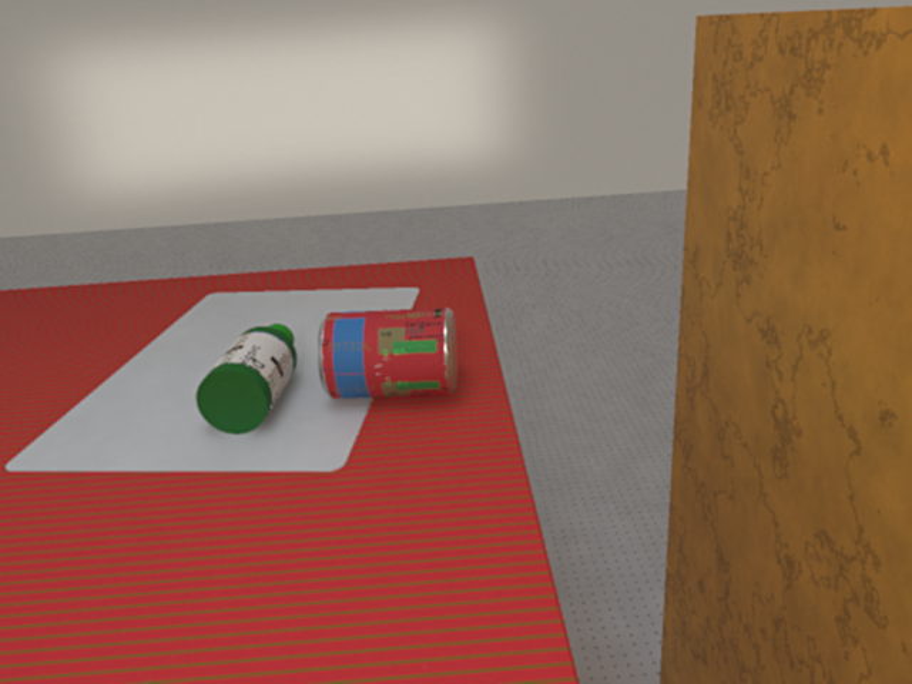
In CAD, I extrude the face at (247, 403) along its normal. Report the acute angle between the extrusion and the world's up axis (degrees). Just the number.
90
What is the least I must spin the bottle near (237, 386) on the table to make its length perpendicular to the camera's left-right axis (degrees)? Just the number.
5
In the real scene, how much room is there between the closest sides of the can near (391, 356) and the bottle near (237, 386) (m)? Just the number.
0.03
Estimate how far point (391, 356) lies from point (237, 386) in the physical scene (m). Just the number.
0.12
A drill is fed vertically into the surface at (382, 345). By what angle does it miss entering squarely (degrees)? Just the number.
56
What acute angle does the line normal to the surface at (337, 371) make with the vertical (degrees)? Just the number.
88
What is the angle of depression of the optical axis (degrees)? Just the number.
22
